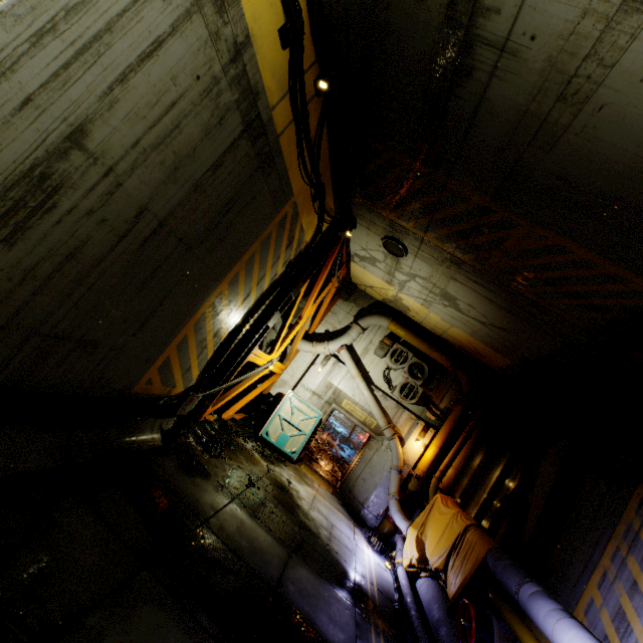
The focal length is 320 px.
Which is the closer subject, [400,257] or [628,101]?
[628,101]

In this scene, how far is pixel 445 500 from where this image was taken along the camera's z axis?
9.78 meters

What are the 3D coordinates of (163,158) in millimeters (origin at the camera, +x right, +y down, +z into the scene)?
(-1667, -1720, 3387)

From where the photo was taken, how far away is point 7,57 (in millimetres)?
2088

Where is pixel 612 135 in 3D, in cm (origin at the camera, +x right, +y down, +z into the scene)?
(335, -215, 370)

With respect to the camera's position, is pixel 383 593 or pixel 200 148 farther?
pixel 383 593

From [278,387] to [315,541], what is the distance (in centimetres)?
644

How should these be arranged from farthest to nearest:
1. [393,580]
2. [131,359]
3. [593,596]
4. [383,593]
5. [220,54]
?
[393,580]
[383,593]
[593,596]
[131,359]
[220,54]

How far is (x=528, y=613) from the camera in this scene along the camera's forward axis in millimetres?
4957

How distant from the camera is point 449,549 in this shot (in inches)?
309

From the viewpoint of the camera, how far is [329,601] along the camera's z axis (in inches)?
220

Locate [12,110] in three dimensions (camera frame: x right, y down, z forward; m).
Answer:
(-2.16, -1.48, 2.25)

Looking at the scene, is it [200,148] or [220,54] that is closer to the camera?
[220,54]

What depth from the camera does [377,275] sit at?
11500mm

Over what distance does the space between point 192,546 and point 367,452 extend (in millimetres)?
8815

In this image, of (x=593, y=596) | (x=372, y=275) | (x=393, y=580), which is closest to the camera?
(x=593, y=596)

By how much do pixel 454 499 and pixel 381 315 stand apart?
6.84 metres

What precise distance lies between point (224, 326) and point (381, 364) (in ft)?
25.9

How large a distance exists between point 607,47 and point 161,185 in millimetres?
4729

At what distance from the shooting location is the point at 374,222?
28.2 feet

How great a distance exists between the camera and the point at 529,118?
4094mm

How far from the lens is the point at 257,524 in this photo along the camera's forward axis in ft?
20.6

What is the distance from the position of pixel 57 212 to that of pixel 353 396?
36.0 ft
